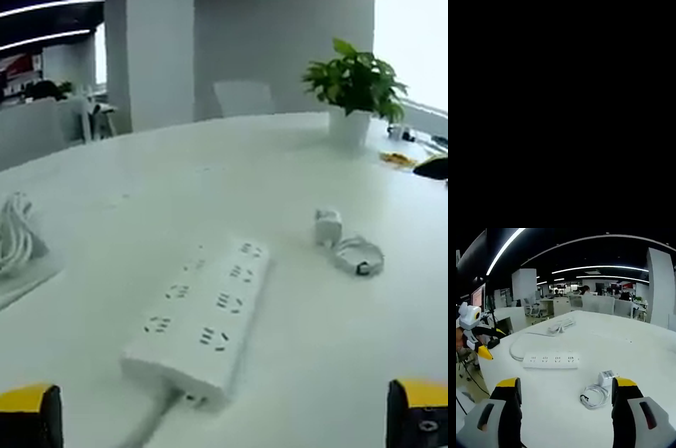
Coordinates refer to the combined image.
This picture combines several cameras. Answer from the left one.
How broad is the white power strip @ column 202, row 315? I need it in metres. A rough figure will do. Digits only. 0.09
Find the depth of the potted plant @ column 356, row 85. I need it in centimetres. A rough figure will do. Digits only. 75
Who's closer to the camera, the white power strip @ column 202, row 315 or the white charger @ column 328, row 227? white power strip
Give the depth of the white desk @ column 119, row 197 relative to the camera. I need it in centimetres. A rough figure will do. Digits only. 54
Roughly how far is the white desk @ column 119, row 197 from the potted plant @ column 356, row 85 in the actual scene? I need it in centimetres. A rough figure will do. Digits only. 76
